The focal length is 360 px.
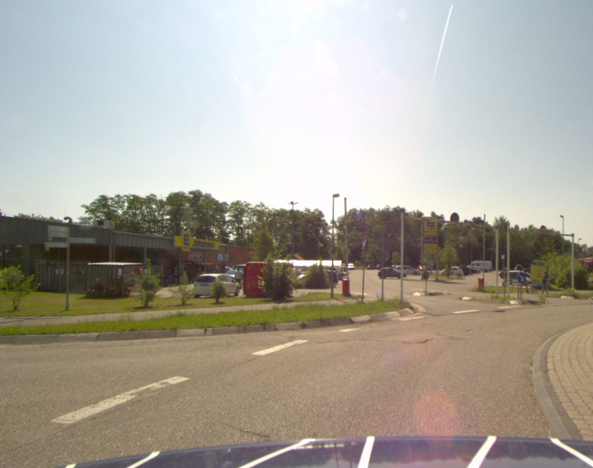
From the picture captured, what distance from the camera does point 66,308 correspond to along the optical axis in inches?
697

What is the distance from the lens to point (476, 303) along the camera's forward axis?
16.2m

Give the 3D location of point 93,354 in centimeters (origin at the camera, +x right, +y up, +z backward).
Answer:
(-387, -244, -801)

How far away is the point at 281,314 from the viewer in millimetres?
12871

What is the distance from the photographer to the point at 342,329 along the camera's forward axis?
10.1m

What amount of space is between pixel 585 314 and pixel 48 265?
4281cm

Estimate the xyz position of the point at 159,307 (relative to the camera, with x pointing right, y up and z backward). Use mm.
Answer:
(-5733, -3325, -17280)

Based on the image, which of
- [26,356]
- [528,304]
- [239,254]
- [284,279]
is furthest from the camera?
[239,254]

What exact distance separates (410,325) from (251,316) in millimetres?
5332

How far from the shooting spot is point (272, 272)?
1991 cm

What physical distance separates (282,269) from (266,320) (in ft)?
29.8

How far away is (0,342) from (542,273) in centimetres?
3339

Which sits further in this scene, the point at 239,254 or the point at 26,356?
the point at 239,254

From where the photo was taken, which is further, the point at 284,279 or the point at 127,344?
the point at 284,279

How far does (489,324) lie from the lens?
9779 millimetres

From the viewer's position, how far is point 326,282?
34414 millimetres

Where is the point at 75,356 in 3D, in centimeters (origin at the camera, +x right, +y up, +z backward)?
(-418, -244, -800)

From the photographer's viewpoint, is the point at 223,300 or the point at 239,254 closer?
the point at 223,300

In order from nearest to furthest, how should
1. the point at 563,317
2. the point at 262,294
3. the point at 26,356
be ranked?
1. the point at 26,356
2. the point at 563,317
3. the point at 262,294

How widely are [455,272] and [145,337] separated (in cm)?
5062

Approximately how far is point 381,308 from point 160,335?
8.35 meters

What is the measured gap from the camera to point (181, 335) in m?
9.19

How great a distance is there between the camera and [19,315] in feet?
51.3
